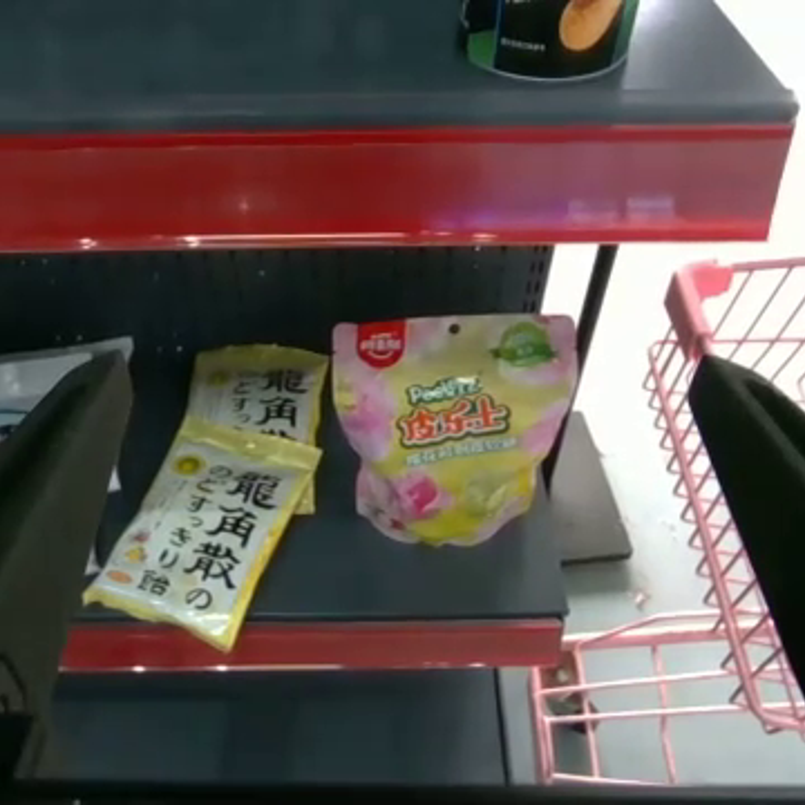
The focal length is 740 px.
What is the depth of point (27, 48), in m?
0.297
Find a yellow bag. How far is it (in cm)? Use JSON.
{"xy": [224, 504], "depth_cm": 61.4}
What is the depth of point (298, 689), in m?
0.924
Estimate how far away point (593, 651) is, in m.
1.011
